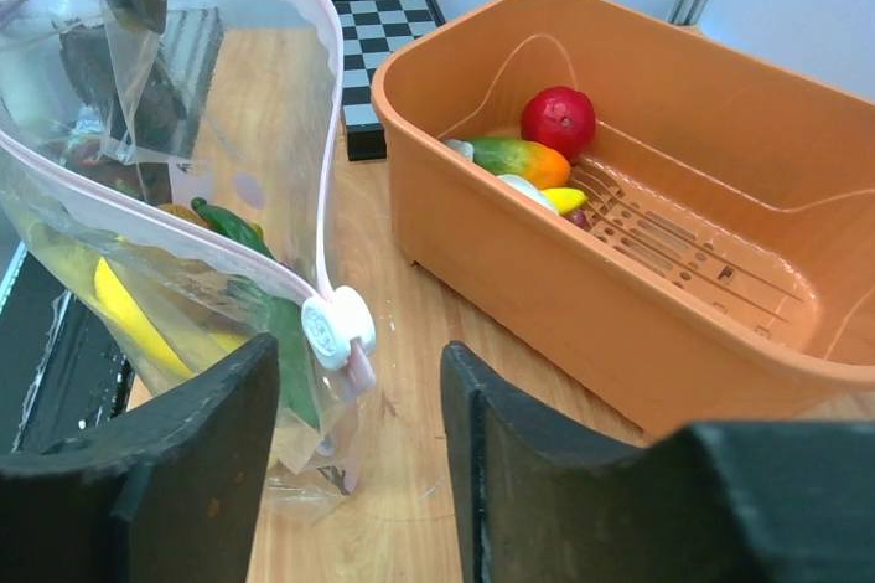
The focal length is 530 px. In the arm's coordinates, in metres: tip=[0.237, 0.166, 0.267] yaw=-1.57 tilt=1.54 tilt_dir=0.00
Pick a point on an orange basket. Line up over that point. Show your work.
Orange basket: at (624, 307)
Going straight down, the gripper lands at: (349, 550)
Offset right in the image ~ 0.155 m
Offset up in the image ~ 0.105 m
Image right, in the arm's axes = (cos(yaw), sin(yaw)) = (cos(-1.57), sin(-1.57)) = (0.001, -1.000)
Image up, in the arm's axes = (-sin(yaw), cos(yaw)) = (1.000, 0.001)
Move = offset right * image right + offset up * image up = 0.155 * (0.001, -1.000) + 0.105 * (1.000, 0.001) = (0.105, -0.155) m
Target = tip + move = (0.237, 0.166) + (0.105, -0.155) = (0.342, 0.011) m
Distance to move = sqrt(0.105**2 + (-0.155)**2) = 0.187 m
Lined up to begin with (within 0.02 m)? 0.187 >= 0.02, so no
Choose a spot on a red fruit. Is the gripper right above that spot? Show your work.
Red fruit: at (558, 118)
Going straight down, the gripper lands at: (349, 550)
Offset right in the image ~ 0.180 m
Offset up in the image ~ 0.355 m
Image right, in the arm's axes = (cos(yaw), sin(yaw)) = (cos(-1.57), sin(-1.57)) = (0.001, -1.000)
Image up, in the arm's axes = (-sin(yaw), cos(yaw)) = (1.000, 0.001)
Move = offset right * image right + offset up * image up = 0.180 * (0.001, -1.000) + 0.355 * (1.000, 0.001) = (0.355, -0.180) m
Target = tip + move = (0.237, 0.166) + (0.355, -0.180) = (0.592, -0.014) m
Distance to move = sqrt(0.355**2 + (-0.180)**2) = 0.398 m
Lined up (within 0.02 m)? 0.398 >= 0.02, so no
